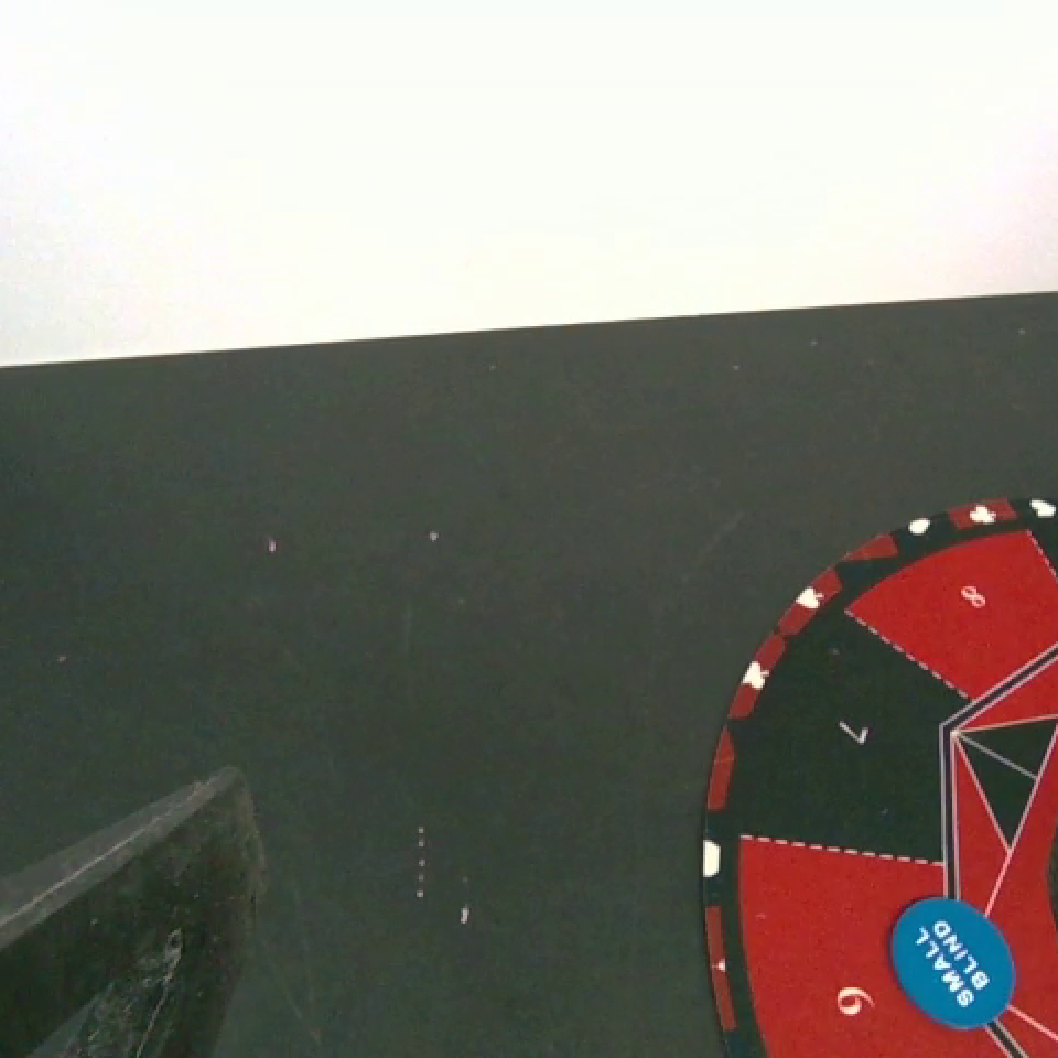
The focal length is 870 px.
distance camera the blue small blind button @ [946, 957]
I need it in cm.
~33.9 centimeters
